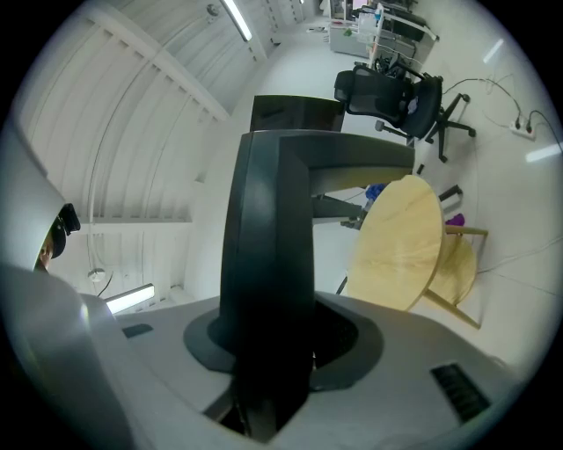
Question: Quick one: depth of pixel (182, 156) (feet)? Tell me briefly.
Answer: Somewhere near 4 ft.

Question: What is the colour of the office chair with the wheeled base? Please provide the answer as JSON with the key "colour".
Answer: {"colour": "black"}

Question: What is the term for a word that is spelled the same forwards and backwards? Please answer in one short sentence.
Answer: Such a word is called a palindrome.

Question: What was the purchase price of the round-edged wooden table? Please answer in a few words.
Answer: The photo cannot tell this.

Question: Looking at this photo, would you say pixel (230, 141) is nearer to the camera than pixel (181, 286)?
Answer: Yes

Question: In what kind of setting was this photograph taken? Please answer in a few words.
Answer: An indoor workspace with white walls.

Question: How far is the table at pixel (400, 242) from where the picture was taken (feet)? Tell me briefly.
Answer: Around 1 ft.

Question: For this image, determine the depth of pixel (167, 167). Report lengths in feet. Tell me briefly.
Answer: Approximately 4 ft.

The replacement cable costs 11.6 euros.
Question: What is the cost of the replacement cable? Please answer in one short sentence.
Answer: The replacement cable costs 11.6 euros.

